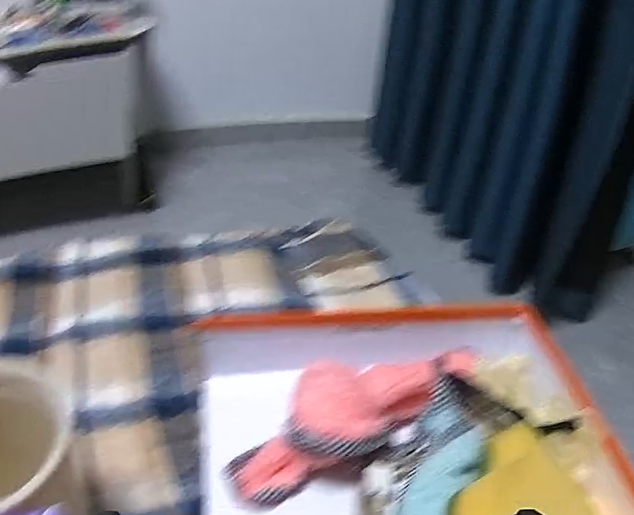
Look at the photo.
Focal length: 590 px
Q1. For this image, determine the depth of the surface at <533, 181>.
A1. Around 1.024 m.

Q2. the depth at the surface at <511, 228>?
A2. That's 1.099 m.

Q3. Depth to the surface at <436, 125>, please.
A3. About 1.431 m.

Q4. Which sits closer to the camera, the surface at <381, 381> or the surface at <368, 191>, in this frame?
A4. The surface at <381, 381>, it seems.

Q5. distance camera the surface at <632, 162>
A5. 0.895 m, roughly.

Q6. How far away from the viewer does the surface at <201, 38> sit?
A6. Depth: 1.481 m.

Q7. Estimate the distance that separates the surface at <511, 228> and the surface at <381, 381>.
A7. Roughly 0.888 m in a straight line.

